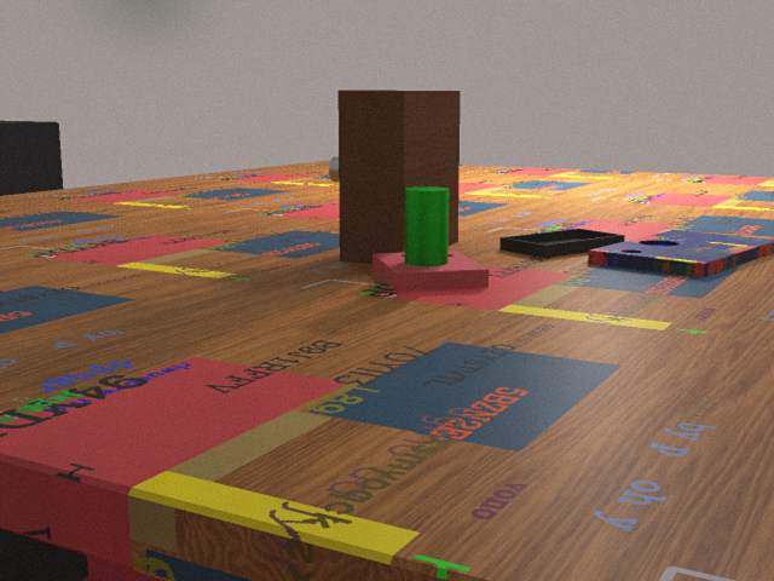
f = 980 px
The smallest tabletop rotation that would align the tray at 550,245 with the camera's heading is 53°.
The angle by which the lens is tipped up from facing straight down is 79°.
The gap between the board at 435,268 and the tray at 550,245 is 0.080 metres.
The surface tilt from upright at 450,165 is 0°.
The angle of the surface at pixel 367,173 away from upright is 0°.
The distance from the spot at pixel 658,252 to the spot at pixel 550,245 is 0.084 metres.
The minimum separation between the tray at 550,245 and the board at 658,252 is 0.016 metres.
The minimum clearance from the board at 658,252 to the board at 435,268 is 0.103 metres.
